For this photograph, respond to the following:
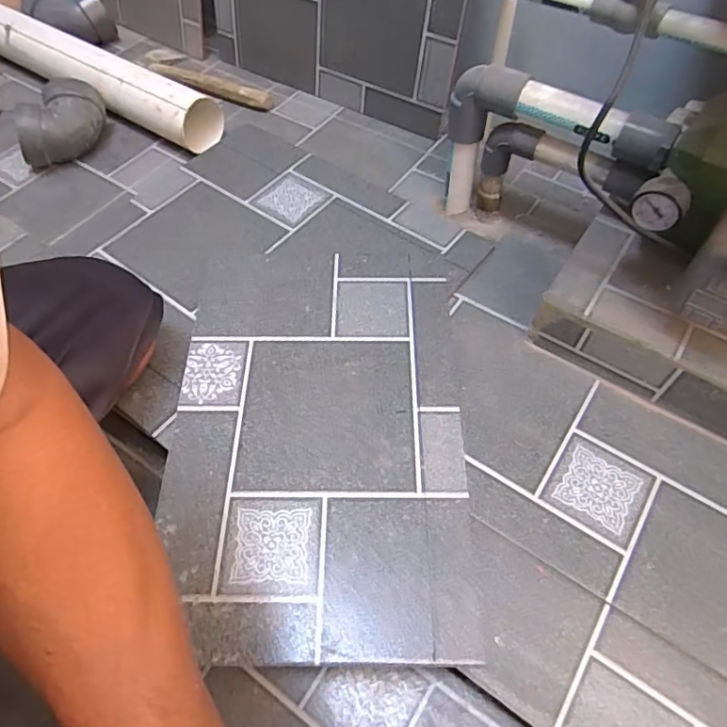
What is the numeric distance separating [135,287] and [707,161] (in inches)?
22.89

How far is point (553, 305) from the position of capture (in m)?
0.610

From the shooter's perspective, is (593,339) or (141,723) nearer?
(141,723)

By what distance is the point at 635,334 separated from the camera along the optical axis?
22.73 inches

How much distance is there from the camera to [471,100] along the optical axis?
2.183ft

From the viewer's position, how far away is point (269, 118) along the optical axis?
3.141ft

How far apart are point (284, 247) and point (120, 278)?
0.263 metres

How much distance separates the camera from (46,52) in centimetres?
92.2

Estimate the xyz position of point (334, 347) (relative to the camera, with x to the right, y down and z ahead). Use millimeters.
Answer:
(-35, -20, 655)

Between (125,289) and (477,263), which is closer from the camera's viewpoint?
(125,289)

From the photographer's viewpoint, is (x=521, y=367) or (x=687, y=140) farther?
(x=521, y=367)

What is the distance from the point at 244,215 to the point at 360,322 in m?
0.274

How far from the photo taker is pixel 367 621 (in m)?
0.489

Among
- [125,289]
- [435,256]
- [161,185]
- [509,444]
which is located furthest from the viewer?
[161,185]

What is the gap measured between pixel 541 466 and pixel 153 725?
0.456m

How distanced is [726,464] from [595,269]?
25.9cm

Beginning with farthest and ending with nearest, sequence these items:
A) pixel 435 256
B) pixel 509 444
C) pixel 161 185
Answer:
pixel 161 185 → pixel 435 256 → pixel 509 444

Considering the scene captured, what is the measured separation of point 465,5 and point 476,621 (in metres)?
0.792

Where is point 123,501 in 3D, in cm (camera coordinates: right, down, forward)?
(-11.4, 6.6, 25.3)

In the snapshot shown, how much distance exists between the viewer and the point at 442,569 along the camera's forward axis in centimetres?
51.1

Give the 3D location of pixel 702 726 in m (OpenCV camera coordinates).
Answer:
(0.291, 0.311, 0.455)

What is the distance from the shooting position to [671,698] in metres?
0.466

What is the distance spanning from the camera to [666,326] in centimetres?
58.4
